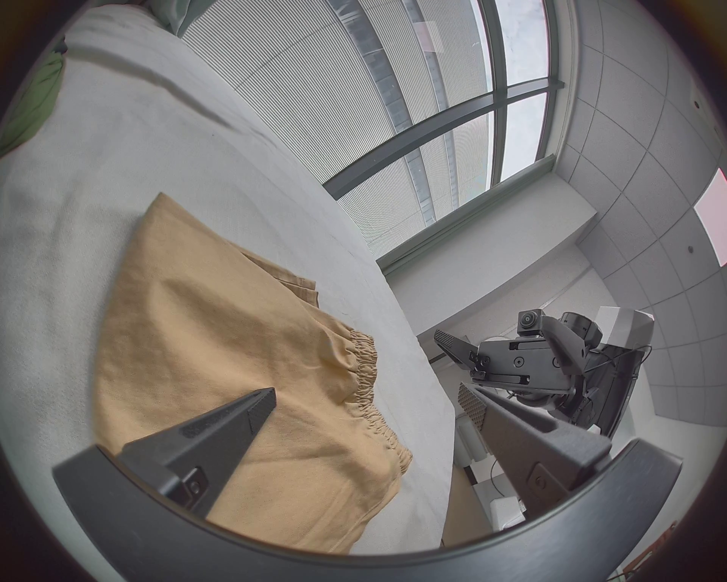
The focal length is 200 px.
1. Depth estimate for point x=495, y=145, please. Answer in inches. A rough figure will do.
53
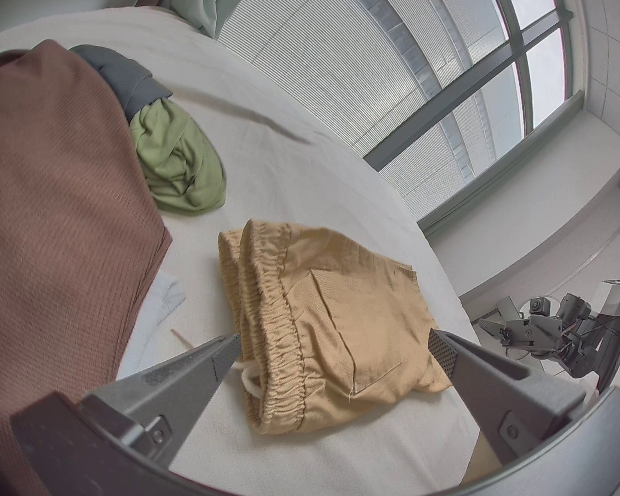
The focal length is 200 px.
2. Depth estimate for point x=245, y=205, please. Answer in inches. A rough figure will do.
9
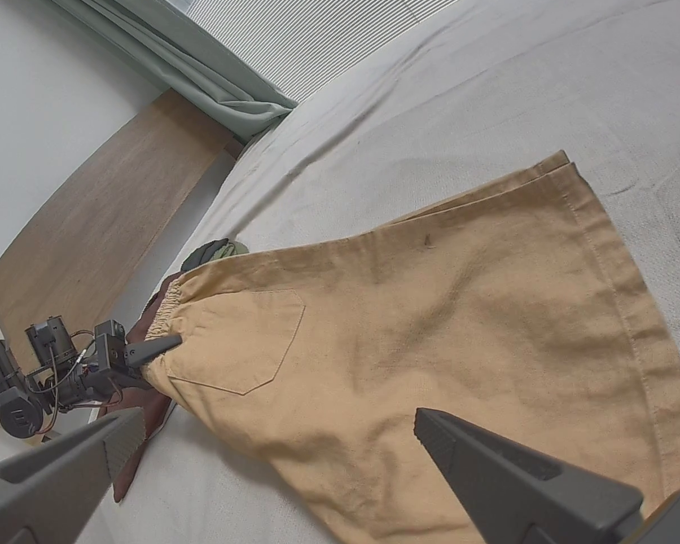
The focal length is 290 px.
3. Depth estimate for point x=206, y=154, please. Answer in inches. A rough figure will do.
45
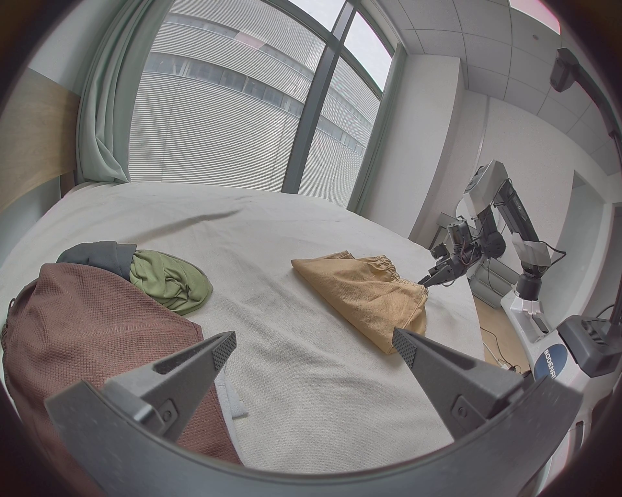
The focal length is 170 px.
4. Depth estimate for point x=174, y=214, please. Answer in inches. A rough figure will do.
16
